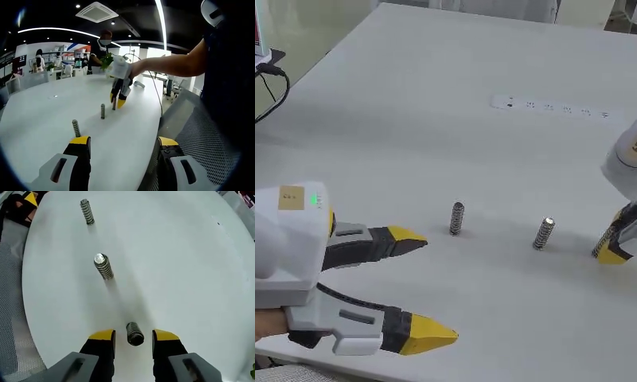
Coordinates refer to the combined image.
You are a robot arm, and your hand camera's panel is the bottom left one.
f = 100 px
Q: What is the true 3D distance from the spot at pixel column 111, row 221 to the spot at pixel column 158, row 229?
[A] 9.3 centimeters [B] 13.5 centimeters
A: [A]
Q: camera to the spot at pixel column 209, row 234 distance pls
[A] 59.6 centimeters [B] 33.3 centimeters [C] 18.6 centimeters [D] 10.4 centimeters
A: [C]
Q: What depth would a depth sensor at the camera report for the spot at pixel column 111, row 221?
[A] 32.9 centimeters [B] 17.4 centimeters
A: [B]
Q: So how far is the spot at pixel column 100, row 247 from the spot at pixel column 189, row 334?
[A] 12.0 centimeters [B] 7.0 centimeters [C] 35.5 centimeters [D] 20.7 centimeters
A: [D]
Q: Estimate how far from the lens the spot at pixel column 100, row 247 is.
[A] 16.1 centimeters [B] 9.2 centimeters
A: [A]
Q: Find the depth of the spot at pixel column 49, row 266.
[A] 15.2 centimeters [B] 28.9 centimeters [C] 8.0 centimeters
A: [A]
